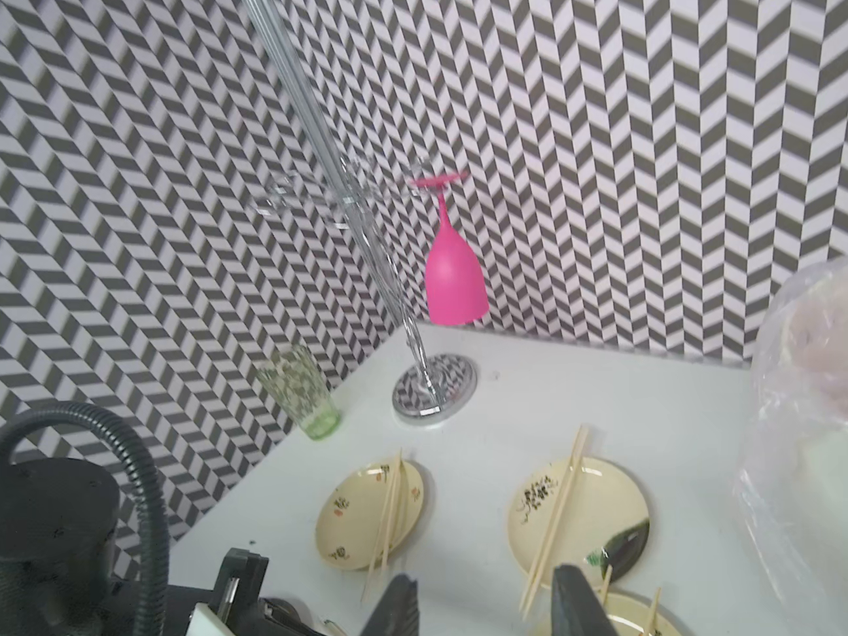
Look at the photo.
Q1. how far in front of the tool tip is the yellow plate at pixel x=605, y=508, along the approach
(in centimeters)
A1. 29.3

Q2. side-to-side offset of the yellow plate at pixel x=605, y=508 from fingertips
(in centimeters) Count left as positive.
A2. -16.2

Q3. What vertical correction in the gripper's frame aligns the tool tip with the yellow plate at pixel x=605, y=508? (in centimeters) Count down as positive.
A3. 28.0

